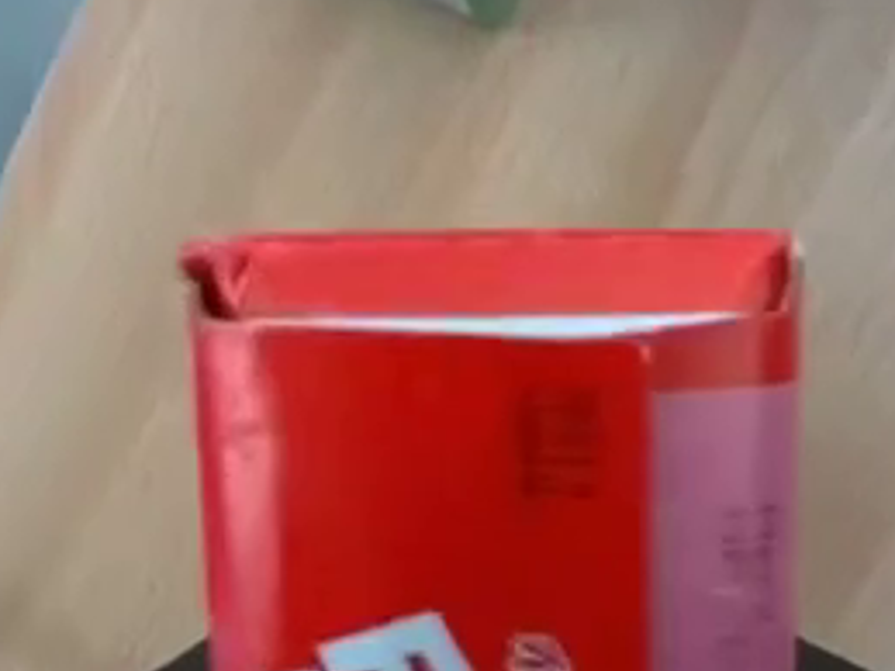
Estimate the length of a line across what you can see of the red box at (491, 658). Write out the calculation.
Actual size ≈ 3.8 cm
Edge pixels: (212, 658), (793, 658)
Size in pixels = 793 - 212 = 581 px
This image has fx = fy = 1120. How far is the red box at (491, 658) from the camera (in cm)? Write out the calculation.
Distance from the camera = focal length · actual size / size in pixels = 1120 · 3.8 / 581 = 7.3 cm
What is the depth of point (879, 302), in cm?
17.9
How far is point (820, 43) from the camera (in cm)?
17.5
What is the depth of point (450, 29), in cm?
18.6
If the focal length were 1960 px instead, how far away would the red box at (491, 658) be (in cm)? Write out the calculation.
Distance from the camera = focal length · actual size / size in pixels = 1960 · 3.8 / 581 = 12.8 cm
